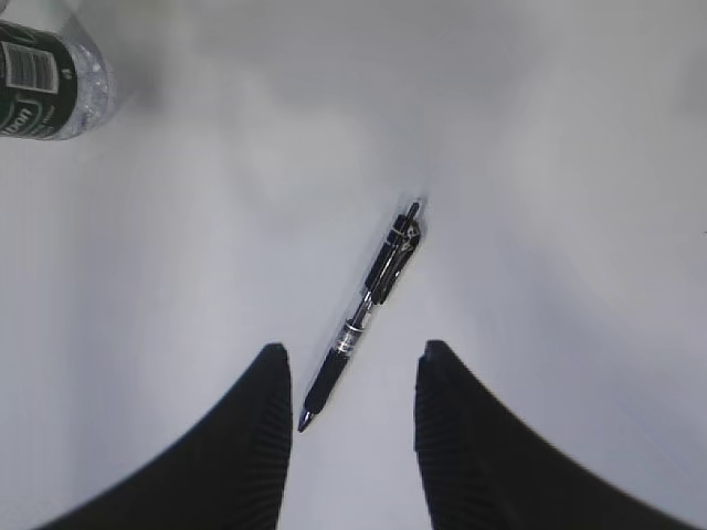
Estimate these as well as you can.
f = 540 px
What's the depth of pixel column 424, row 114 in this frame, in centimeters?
27.7 centimeters
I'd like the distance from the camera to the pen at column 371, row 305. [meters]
0.293 meters
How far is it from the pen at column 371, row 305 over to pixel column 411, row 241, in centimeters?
4.2 centimeters
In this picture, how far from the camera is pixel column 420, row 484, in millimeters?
307 millimeters
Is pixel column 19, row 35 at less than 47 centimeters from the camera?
Yes
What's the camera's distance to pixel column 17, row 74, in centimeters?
26.2 centimeters
